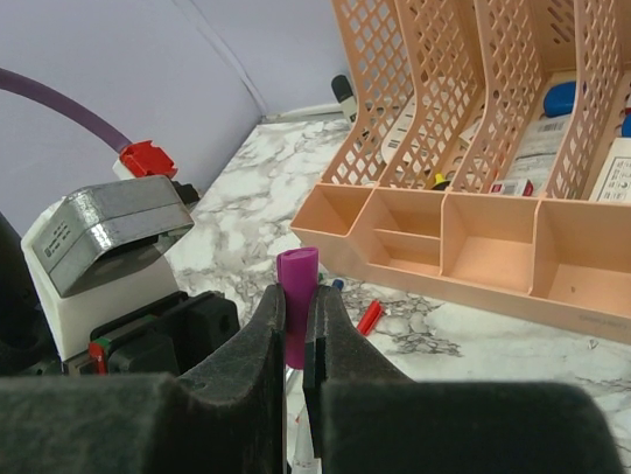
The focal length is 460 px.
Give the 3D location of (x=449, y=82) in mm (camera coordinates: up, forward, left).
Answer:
(184, 541, -159)

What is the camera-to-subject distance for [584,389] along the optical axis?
0.333m

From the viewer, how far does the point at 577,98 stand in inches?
15.07

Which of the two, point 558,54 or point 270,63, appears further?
point 270,63

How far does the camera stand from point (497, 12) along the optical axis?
1.406ft

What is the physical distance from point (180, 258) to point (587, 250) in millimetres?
573

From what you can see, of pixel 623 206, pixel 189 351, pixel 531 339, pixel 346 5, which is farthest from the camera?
pixel 346 5

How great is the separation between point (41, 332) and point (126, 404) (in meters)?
0.220

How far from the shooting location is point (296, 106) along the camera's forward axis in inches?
33.97

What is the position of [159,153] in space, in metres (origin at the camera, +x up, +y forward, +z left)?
(0.036, 0.199, 0.067)

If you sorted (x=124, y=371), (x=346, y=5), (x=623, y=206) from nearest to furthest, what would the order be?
(x=124, y=371) < (x=623, y=206) < (x=346, y=5)

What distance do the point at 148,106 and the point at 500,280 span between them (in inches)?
24.74

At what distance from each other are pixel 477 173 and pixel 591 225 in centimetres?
12.3

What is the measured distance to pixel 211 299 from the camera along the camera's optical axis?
0.211 m

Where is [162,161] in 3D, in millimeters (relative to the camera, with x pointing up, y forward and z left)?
(32, 197, 65)

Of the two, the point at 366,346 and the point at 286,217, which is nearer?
the point at 366,346

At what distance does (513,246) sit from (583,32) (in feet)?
0.614

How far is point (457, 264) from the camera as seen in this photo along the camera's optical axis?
425 mm

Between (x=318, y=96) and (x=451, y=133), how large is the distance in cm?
32.3

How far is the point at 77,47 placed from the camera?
67.9cm

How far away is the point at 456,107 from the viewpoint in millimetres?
555

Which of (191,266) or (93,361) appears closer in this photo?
(93,361)

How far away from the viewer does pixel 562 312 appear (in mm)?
347
